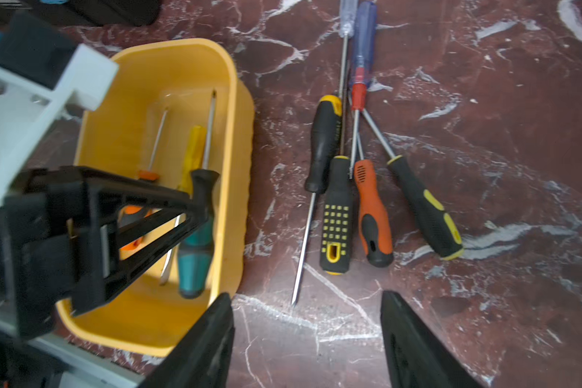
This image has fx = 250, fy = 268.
**Is the screwdriver at x=437, y=228 to your left, gripper-wise? Answer yes or no.**
no

**The screwdriver at x=437, y=228 — how far ahead of the fingertips along the approach axis in centimetres? A rough figure will do.**
9 centimeters

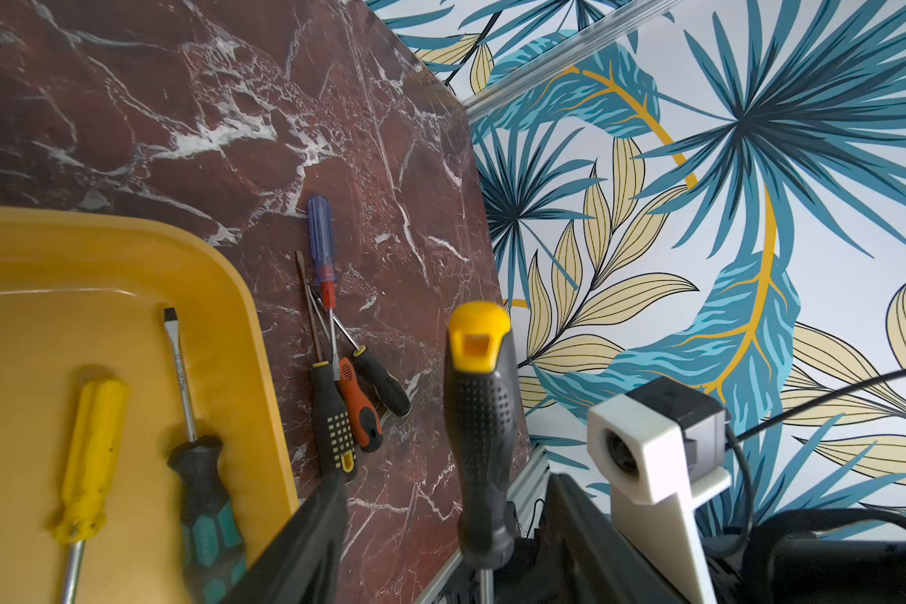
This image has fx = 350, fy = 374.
**Is the yellow-capped screwdriver at x=91, y=462 to your left, gripper-wise? Answer yes or no.**
yes

**The yellow-capped screwdriver at x=91, y=462 — how far ahead of the fingertips along the approach axis in centimetres? A rough figure will do.**
5 centimeters

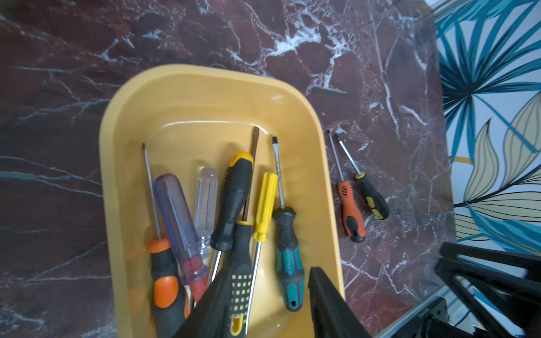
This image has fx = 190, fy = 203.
**Is the long screwdriver at x=290, y=269 to your left, gripper-wise? Answer yes or no.**
no

**The shallow yellow plastic storage box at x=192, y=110 — how far ahead of the fingertips along the approach axis in centimetres? A rough figure will do.**
11 centimeters

